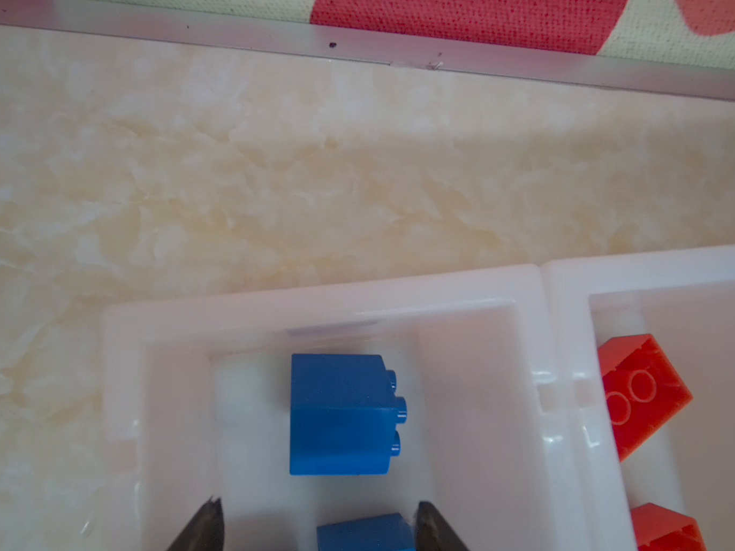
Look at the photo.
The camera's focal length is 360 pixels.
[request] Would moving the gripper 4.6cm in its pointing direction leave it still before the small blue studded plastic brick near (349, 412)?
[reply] No.
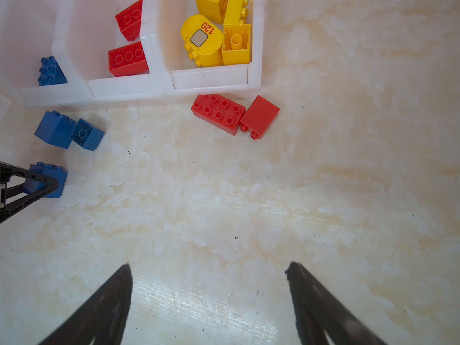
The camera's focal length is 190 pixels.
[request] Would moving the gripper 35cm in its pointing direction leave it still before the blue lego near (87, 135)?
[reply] No.
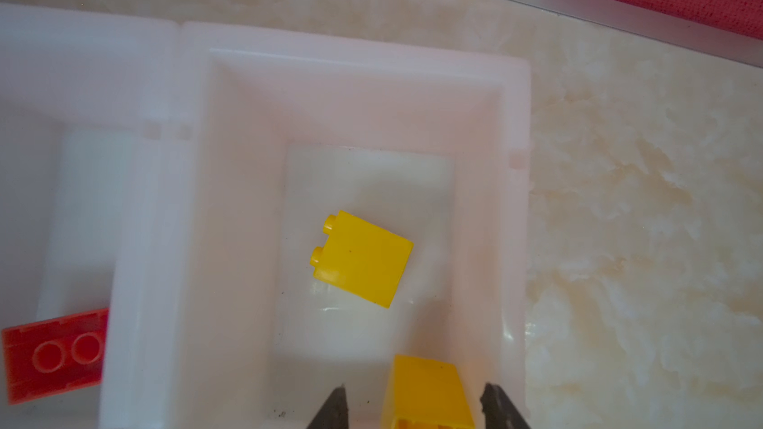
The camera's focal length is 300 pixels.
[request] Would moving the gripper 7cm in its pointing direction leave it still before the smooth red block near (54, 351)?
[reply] No.
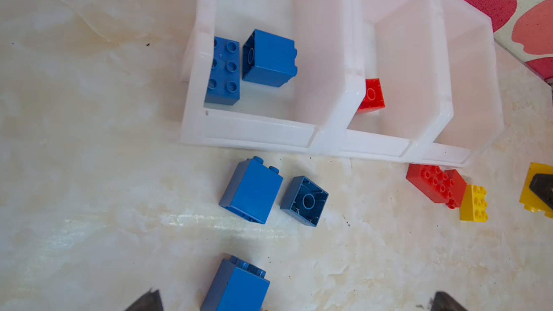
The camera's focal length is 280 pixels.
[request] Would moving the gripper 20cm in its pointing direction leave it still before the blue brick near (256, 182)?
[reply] No.
